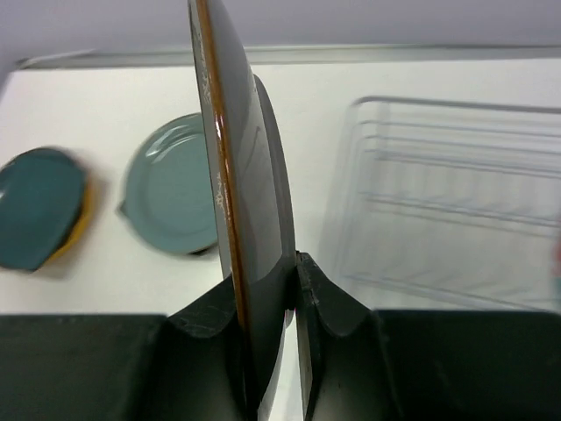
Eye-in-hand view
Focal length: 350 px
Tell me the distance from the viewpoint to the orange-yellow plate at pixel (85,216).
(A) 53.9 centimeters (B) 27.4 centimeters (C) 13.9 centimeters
A
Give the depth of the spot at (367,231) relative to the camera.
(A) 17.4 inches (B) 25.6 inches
A
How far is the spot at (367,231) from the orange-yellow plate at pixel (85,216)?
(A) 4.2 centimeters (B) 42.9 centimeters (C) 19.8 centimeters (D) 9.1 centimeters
B
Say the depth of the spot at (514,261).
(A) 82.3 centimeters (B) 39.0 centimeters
B
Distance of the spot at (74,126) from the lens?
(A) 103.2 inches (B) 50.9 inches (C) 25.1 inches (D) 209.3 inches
C
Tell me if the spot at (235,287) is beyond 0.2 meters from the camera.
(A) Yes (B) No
B
